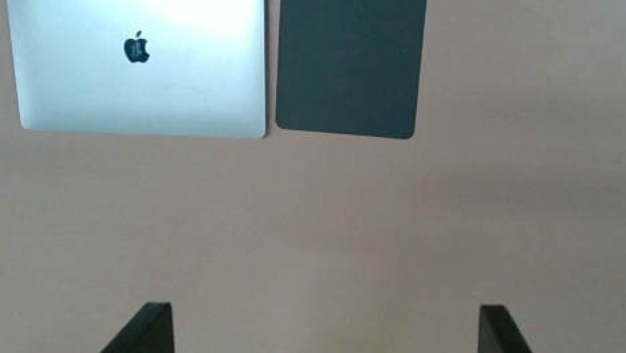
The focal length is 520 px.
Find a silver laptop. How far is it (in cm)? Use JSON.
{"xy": [134, 40], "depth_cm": 59.9}
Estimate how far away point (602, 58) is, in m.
0.578
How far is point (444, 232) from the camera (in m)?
0.630
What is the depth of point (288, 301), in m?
0.660
